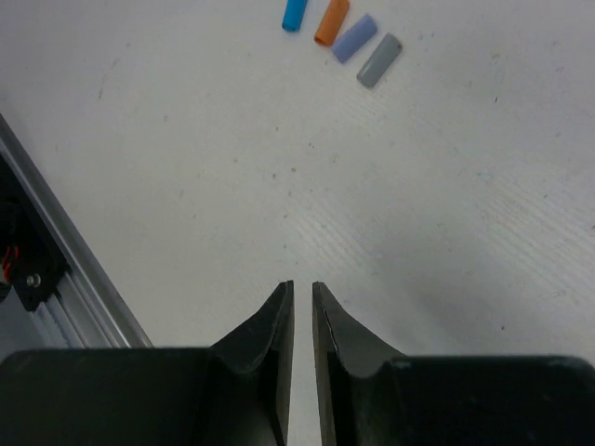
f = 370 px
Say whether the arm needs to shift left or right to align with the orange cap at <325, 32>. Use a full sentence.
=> To reach the orange cap at <325, 32>, the hand has to go right.
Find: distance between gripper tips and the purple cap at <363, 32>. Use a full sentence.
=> Measured from the fingertips, the purple cap at <363, 32> is 0.163 metres away.
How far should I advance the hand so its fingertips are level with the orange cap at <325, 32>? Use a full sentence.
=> Measured along the approach axis, the fingertips are short of the orange cap at <325, 32> by 0.165 metres.
